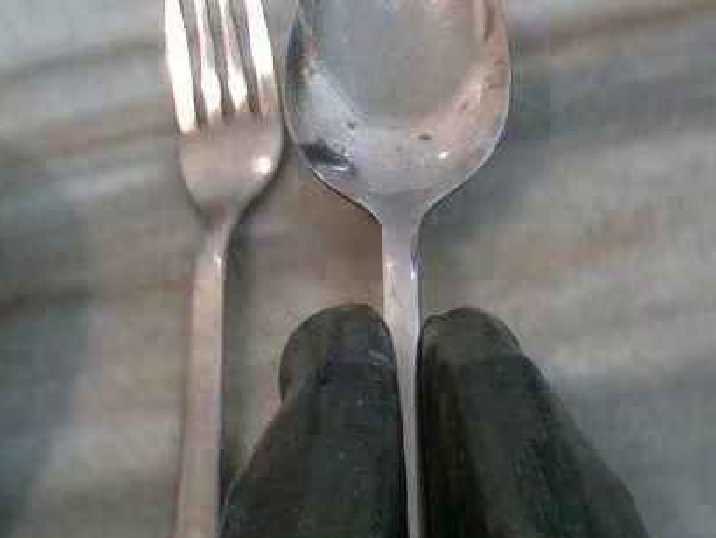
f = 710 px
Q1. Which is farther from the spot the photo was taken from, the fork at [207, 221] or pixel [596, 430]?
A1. the fork at [207, 221]

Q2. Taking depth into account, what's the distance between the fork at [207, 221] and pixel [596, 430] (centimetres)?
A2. 7.3 cm

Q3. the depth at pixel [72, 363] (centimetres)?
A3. 11.2 cm

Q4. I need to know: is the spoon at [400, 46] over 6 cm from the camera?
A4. yes

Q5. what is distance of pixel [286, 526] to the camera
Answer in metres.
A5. 0.059 m

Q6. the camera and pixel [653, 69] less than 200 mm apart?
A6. yes

